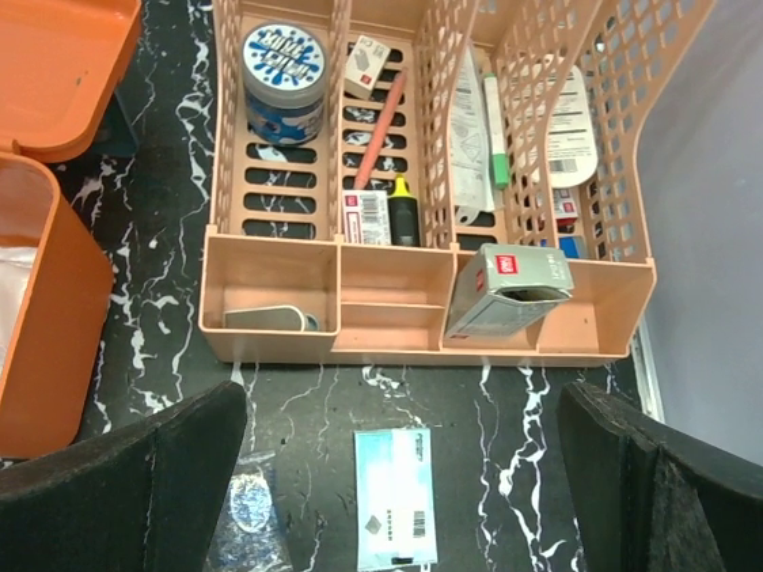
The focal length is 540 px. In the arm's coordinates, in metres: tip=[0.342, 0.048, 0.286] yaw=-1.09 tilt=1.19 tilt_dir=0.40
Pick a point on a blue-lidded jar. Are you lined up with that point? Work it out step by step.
Blue-lidded jar: at (283, 57)
Where the gripper would land if it went straight down: (335, 458)
Offset right in the image ≈ -0.057 m
Offset up in the image ≈ 0.284 m
Image right, in the arm's axes = (cos(yaw), sin(yaw)) = (cos(-1.09), sin(-1.09)) = (0.462, -0.887)
Image up, in the arm's axes = (-sin(yaw), cos(yaw)) = (0.887, 0.462)
Move = offset right · image right + offset up · image up = -0.057 · (0.462, -0.887) + 0.284 · (0.887, 0.462) = (0.226, 0.182) m
New position = tip + move = (0.342, 0.048) + (0.226, 0.182) = (0.568, 0.230) m
Distance to move = √(0.226² + 0.182²) = 0.290 m
Lined up (within 0.02 m)? 0.290 ≥ 0.02, so no
